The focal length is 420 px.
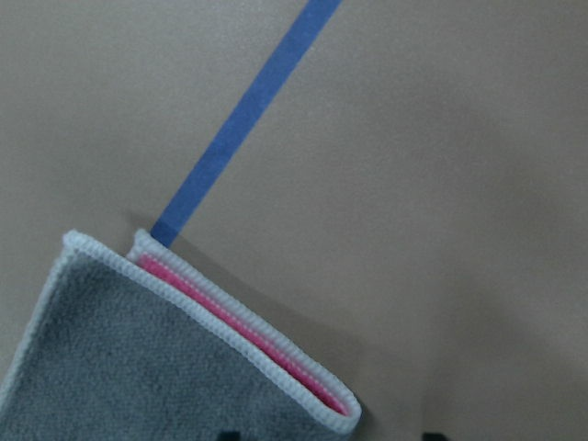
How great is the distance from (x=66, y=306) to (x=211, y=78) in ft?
0.349

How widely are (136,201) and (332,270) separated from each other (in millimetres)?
83

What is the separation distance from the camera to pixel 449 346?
15.0cm

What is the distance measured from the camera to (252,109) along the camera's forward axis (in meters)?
0.160

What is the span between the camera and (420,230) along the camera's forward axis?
0.150 m

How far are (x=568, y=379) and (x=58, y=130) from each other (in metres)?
0.215

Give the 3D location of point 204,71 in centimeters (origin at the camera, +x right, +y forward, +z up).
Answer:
(-3.4, 16.2, 5.7)

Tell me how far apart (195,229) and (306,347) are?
6.3 centimetres

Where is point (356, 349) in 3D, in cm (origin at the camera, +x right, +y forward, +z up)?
(2.3, 15.7, -4.8)

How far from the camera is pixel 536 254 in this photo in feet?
0.470

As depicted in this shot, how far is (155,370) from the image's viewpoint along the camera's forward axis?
0.166 meters

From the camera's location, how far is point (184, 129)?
0.165 m

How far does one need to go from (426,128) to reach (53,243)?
0.157m

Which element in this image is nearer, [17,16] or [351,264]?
[351,264]

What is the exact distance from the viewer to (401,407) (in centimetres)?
15.5

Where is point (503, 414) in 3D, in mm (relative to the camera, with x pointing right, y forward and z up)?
(73, 148, -69)

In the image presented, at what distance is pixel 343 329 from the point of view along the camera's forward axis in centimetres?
15.7

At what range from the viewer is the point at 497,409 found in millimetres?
148

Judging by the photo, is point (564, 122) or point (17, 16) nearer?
point (564, 122)

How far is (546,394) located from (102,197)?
0.181m

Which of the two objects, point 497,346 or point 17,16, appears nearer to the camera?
point 497,346
